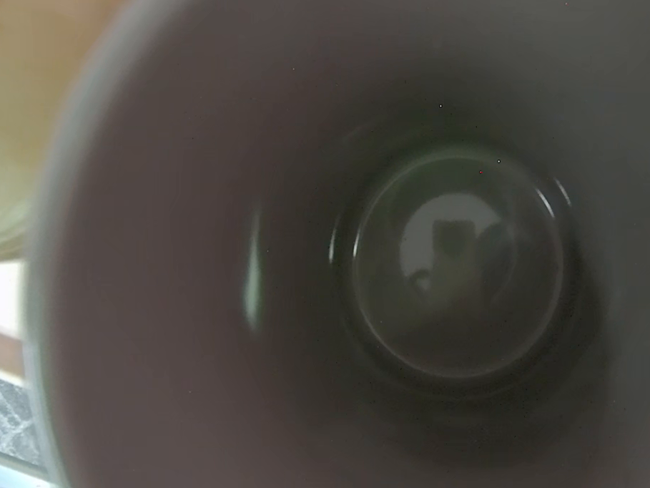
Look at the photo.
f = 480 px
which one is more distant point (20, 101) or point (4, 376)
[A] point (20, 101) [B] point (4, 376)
[B]
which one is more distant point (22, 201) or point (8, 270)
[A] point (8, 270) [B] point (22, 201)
[A]
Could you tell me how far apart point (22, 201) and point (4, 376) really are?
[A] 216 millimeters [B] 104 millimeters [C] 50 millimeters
[B]
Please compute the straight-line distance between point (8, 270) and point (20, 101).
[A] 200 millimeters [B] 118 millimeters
[B]
